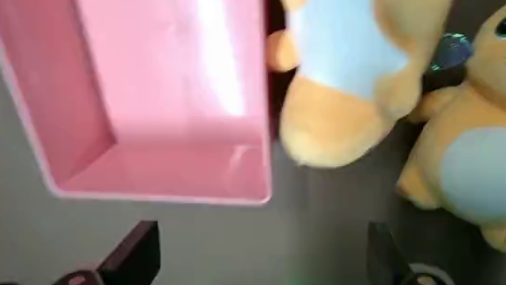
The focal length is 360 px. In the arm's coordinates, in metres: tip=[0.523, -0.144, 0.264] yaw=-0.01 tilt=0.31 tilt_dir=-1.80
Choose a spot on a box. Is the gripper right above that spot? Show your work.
Box: at (155, 42)
Where the gripper would land: (293, 81)
Offset right in the image ~ -0.161 m
Offset up in the image ~ 0.017 m
Image right, in the arm's axes = (cos(yaw), sin(yaw)) = (cos(-0.01), sin(-0.01)) = (1.000, -0.010)
Image up, in the arm's axes = (-sin(yaw), cos(yaw)) = (0.010, 1.000)
Move = offset right * image right + offset up * image up = -0.161 * (1.000, -0.010) + 0.017 * (0.010, 1.000) = (-0.161, 0.019) m
Target = tip + move = (0.523, -0.144) + (-0.161, 0.019) = (0.362, -0.125) m
Distance to move = sqrt((-0.161)**2 + 0.019**2) = 0.162 m
Lined up (within 0.02 m)? 0.162 >= 0.02, so no
